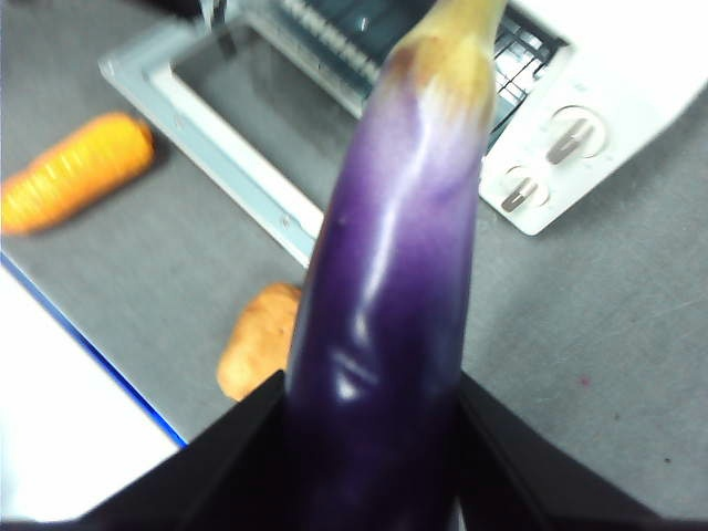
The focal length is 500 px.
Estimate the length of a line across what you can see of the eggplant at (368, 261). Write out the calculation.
Real span ≈ 3.2 cm
Endpoints: (312, 255), (471, 272)
Apparent span = sqrt((471 - 312)^2 + (272 - 255)^2) = 160 px
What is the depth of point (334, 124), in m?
0.467
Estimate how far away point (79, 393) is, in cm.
36.4
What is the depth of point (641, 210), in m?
0.487
